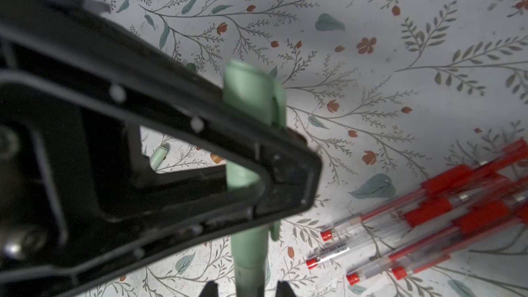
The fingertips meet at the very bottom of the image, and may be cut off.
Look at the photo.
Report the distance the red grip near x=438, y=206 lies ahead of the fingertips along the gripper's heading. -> around 69 millimetres
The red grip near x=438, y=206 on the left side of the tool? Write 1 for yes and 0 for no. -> 0
